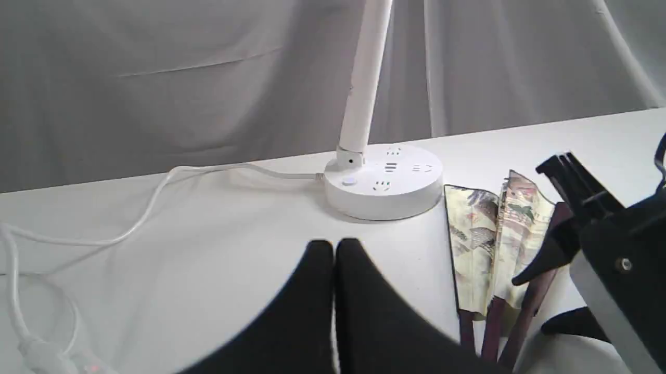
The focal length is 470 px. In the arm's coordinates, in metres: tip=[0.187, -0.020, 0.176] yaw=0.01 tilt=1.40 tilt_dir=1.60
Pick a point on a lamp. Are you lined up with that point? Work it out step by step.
Lamp: pixel (382, 177)
Going straight down, the gripper lands: below the picture
Offset right in the picture ≈ 0.047 m
Offset up in the picture ≈ 0.378 m
Picture right, in the arm's axes = (cos(yaw), sin(yaw)) = (cos(0.01), sin(0.01)) = (1.000, 0.010)
Picture up, in the arm's axes = (-sin(yaw), cos(yaw)) = (-0.010, 1.000)
Move = offset right × picture right + offset up × picture up = 0.047 × (1.000, 0.010) + 0.378 × (-0.010, 1.000) = (0.043, 0.378) m
Goal = tip + move = (0.187, -0.020) + (0.043, 0.378) = (0.230, 0.358) m
Distance to move = √(0.043² + 0.378²) = 0.380 m
Lined up (within 0.02 m)? 0.380 ≥ 0.02, so no
